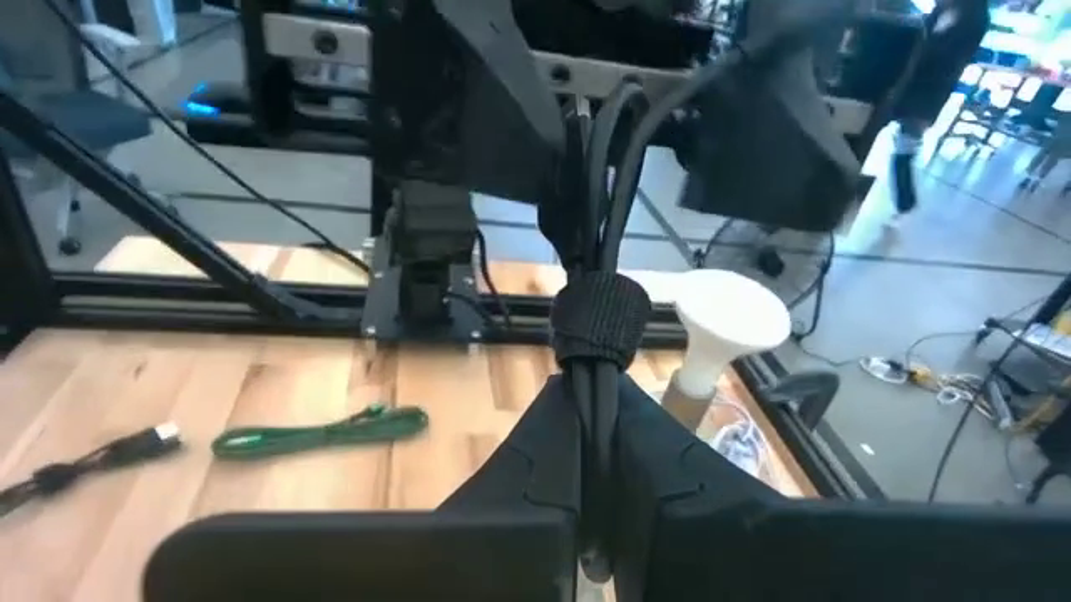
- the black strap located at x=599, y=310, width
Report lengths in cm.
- Around 1.8 cm.
